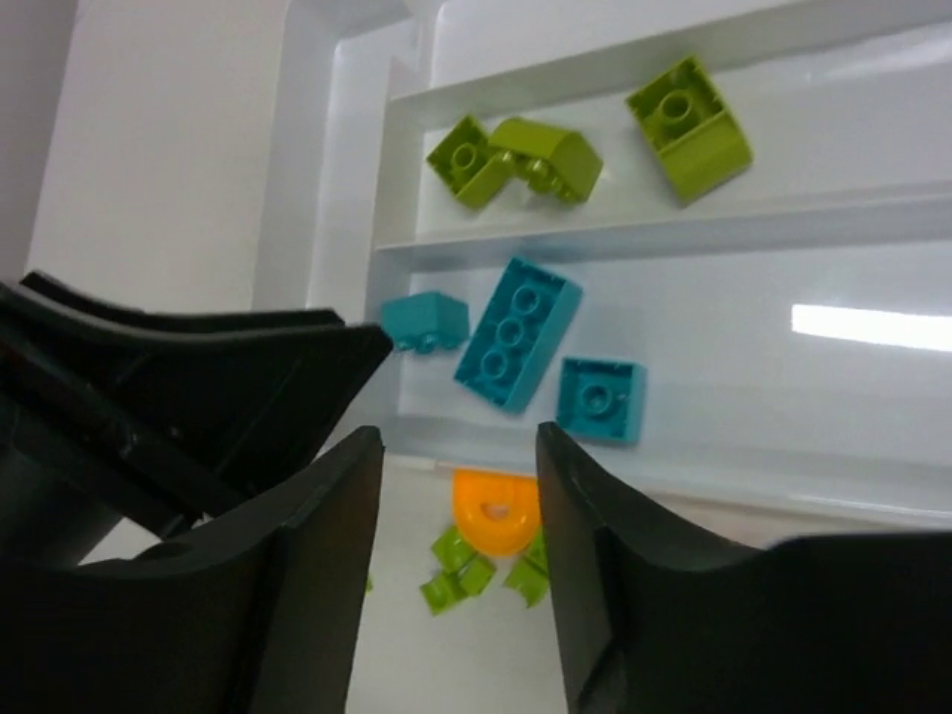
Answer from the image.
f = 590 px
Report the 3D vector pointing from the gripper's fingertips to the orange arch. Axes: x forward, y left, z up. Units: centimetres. (12.6, -1.4, -5.4)
